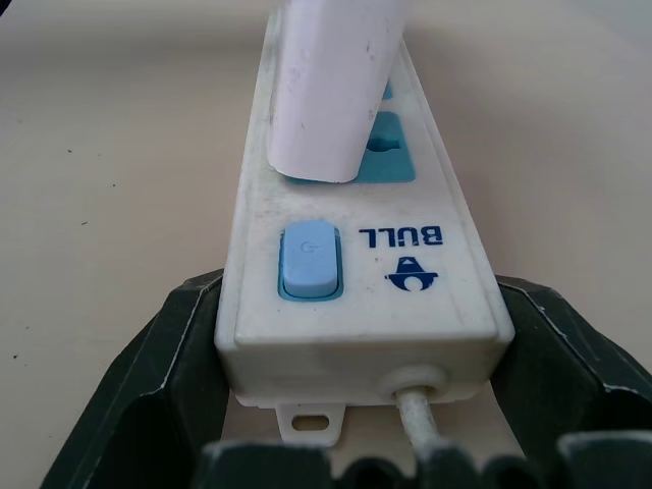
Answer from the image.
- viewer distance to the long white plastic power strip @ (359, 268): 8.0 centimetres
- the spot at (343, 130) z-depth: 8.6 centimetres
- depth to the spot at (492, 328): 7.1 centimetres
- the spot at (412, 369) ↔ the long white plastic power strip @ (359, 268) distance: 2.2 centimetres
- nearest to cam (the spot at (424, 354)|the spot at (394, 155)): the spot at (424, 354)
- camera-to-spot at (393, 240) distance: 8.5 centimetres
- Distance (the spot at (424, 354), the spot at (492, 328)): 1.3 centimetres
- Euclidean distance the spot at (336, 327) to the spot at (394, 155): 5.1 centimetres
